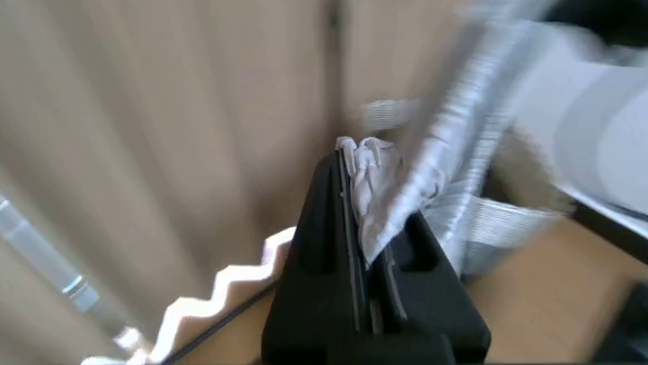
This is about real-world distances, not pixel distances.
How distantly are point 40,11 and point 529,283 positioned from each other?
4.358 feet

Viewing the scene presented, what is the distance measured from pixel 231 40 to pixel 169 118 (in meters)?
0.20

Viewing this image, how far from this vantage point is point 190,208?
898 mm

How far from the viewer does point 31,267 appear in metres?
0.67

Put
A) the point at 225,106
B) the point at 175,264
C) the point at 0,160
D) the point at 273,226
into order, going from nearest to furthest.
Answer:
1. the point at 0,160
2. the point at 225,106
3. the point at 175,264
4. the point at 273,226

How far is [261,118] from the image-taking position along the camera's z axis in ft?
2.96

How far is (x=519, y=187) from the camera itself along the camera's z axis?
1.06 meters

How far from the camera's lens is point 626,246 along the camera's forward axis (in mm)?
1223

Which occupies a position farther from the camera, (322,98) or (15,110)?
(322,98)

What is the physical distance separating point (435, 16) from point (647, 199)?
872mm

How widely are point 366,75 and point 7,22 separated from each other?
2.463ft

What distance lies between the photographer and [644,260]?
119.9 centimetres

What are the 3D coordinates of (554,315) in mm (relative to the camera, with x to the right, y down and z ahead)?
(672, 388, 1069)

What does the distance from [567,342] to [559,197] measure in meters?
0.46

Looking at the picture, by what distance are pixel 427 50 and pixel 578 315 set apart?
2.952 feet

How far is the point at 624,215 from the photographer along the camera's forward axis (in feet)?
3.96

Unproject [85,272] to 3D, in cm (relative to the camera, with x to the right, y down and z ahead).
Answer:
(-49.2, 18.4, 75.5)

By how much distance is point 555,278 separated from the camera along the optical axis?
115.1 centimetres

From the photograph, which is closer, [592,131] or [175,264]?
[175,264]

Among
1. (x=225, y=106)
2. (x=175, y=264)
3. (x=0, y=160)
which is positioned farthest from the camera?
(x=175, y=264)

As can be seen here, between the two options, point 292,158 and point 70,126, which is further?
point 292,158

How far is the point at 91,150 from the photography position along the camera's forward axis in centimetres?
64.8

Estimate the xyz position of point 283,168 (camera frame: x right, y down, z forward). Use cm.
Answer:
(-11.5, -4.1, 104.7)
